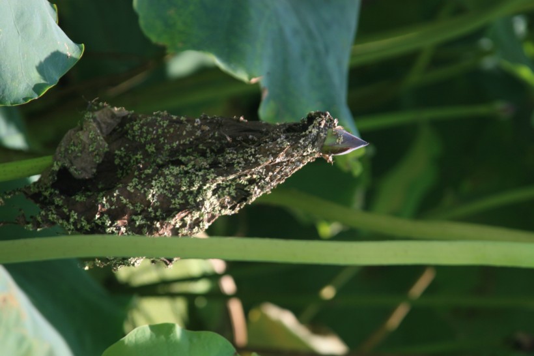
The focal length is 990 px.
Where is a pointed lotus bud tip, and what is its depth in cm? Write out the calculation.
Location: (341, 142)
Edges: (323, 143), (368, 143)
Size in the image = 368 - 323 = 45 px
Real size ≈ 1.8 cm
Depth = focal length · real size / size in the image = 990 · 1.8 / 45 = 39.6 cm
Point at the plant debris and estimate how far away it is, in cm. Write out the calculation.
Location: (168, 169)
Edges: (25, 192), (338, 140)
Size in the image = √((338 - 25)² + (192 - 140)²) = 317 px
Real size ≈ 13.4 cm
Depth = focal length · real size / size in the image = 990 · 13.4 / 317 = 41.8 cm
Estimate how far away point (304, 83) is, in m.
0.526
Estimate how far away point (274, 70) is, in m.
0.517
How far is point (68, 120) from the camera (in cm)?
61.9
